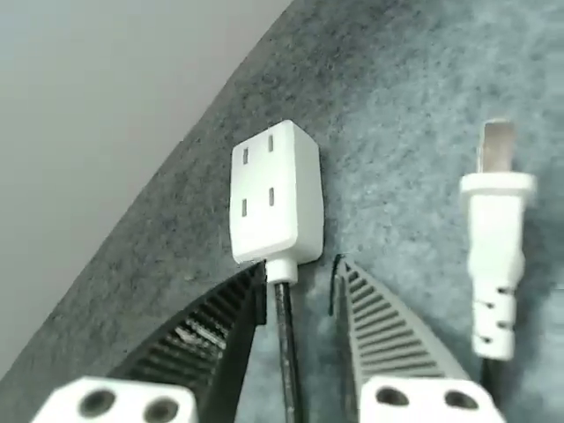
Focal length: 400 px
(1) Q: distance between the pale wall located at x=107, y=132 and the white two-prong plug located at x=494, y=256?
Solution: They're about 18.9 centimetres apart.
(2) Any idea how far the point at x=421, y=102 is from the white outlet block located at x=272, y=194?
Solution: They're about 6.0 centimetres apart.
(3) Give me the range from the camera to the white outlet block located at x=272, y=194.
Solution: About 13.2 centimetres.
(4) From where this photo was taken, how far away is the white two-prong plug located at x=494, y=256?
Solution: 8.5 centimetres from the camera.
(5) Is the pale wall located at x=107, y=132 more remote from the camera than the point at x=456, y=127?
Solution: Yes
